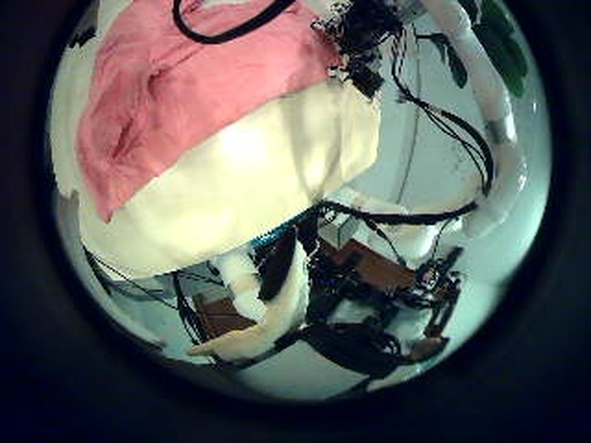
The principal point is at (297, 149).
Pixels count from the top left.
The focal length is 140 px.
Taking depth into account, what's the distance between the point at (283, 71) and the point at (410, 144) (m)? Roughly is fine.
1.14
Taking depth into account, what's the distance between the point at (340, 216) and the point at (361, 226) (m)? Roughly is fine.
0.47
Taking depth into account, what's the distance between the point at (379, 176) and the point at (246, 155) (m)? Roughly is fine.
1.30
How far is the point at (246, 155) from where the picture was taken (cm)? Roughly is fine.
27
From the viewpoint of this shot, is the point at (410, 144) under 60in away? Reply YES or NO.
YES.
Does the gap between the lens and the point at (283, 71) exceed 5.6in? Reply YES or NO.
YES.
